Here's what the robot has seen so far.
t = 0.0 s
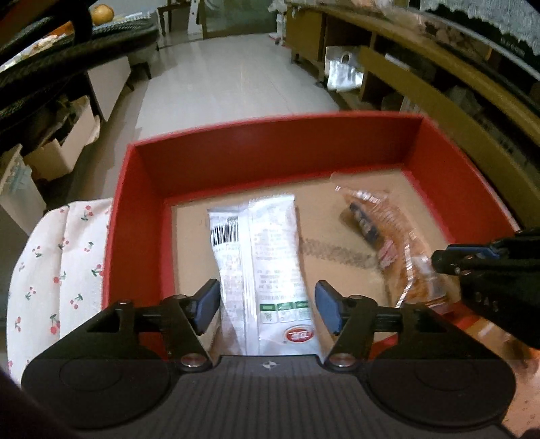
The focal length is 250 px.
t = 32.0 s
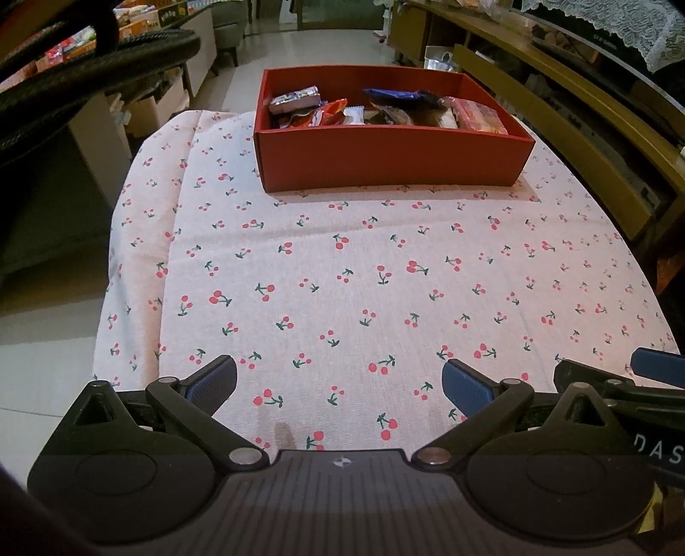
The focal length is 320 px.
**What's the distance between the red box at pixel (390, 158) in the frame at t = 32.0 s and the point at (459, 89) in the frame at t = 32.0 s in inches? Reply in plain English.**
Measured point to point, the red box at pixel (390, 158) in the frame at t = 32.0 s and the point at (459, 89) in the frame at t = 32.0 s are 9.3 in apart.

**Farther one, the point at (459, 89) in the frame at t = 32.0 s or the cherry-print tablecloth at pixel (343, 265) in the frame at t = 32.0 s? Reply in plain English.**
As for the point at (459, 89) in the frame at t = 32.0 s and the cherry-print tablecloth at pixel (343, 265) in the frame at t = 32.0 s, the farther away is the point at (459, 89) in the frame at t = 32.0 s.

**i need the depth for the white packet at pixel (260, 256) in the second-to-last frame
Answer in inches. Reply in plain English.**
The distance between the lens and the white packet at pixel (260, 256) in the second-to-last frame is 6.5 in.

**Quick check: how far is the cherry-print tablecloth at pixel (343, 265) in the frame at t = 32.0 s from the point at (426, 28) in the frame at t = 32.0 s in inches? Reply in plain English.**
The point at (426, 28) in the frame at t = 32.0 s lies at a distance from the cherry-print tablecloth at pixel (343, 265) in the frame at t = 32.0 s of about 49.3 in.

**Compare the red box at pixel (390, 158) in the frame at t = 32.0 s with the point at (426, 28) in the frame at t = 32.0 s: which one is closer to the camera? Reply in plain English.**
Looking at the red box at pixel (390, 158) in the frame at t = 32.0 s and the point at (426, 28) in the frame at t = 32.0 s, what sits nearer the lens is the red box at pixel (390, 158) in the frame at t = 32.0 s.

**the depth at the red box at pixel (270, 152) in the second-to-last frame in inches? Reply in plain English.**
The camera depth at the red box at pixel (270, 152) in the second-to-last frame is 8.4 in.

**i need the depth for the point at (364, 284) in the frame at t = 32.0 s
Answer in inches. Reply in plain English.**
Relative to the camera, the point at (364, 284) in the frame at t = 32.0 s sits at a depth of 9.8 in.

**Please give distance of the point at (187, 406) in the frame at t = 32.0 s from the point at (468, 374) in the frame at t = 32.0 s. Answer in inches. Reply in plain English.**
The point at (468, 374) in the frame at t = 32.0 s lies at a distance from the point at (187, 406) in the frame at t = 32.0 s of about 4.0 in.

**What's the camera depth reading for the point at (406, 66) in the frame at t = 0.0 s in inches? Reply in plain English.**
By my estimate, the point at (406, 66) in the frame at t = 0.0 s is 17.0 in from the camera.

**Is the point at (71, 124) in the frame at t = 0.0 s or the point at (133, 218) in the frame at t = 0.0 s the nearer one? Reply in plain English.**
Depth-wise, of the point at (71, 124) in the frame at t = 0.0 s and the point at (133, 218) in the frame at t = 0.0 s, the nearer is the point at (133, 218) in the frame at t = 0.0 s.

